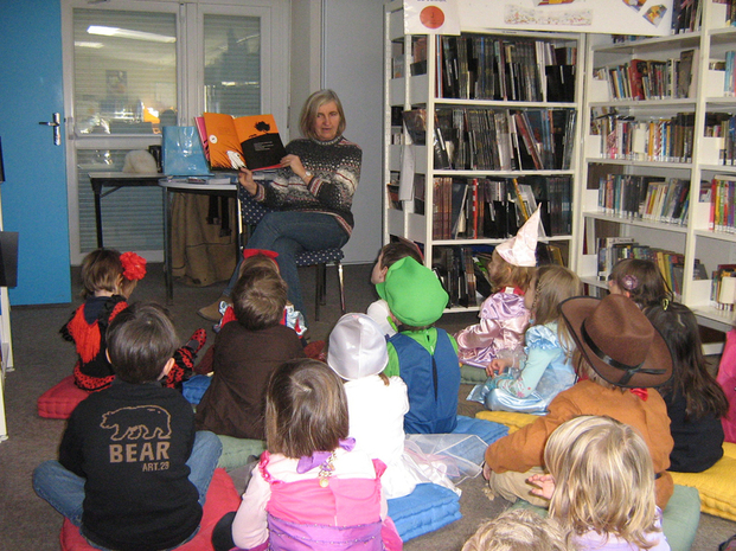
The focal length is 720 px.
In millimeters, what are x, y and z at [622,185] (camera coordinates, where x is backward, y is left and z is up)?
(-4148, -1476, 522)

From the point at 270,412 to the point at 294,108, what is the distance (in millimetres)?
4776

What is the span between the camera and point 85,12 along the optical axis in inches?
225

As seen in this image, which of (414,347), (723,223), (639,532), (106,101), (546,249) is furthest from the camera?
(106,101)

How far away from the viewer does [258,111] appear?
6.16 meters

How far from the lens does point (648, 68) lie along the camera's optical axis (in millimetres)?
3938

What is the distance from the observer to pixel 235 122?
13.3ft

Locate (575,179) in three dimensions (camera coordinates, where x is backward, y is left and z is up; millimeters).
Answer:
(-4301, -1246, 577)

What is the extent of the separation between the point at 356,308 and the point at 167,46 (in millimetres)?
2990

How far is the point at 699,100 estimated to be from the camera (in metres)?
3.50

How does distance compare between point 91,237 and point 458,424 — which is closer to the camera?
point 458,424

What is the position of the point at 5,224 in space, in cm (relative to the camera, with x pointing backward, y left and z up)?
(-426, 216, 30)

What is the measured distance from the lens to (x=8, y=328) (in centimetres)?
332

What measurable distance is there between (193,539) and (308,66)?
4487mm

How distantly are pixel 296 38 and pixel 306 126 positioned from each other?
2.11 meters

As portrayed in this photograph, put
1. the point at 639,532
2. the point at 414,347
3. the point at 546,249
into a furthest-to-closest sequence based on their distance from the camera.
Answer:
1. the point at 546,249
2. the point at 414,347
3. the point at 639,532

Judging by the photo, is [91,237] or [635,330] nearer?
[635,330]

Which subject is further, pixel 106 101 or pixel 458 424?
pixel 106 101

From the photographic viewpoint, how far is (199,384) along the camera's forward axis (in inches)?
114

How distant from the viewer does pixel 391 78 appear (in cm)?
420

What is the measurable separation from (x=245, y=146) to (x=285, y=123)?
228cm

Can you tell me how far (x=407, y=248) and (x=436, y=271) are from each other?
100 centimetres

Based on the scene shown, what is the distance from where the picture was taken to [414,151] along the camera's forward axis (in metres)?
4.04
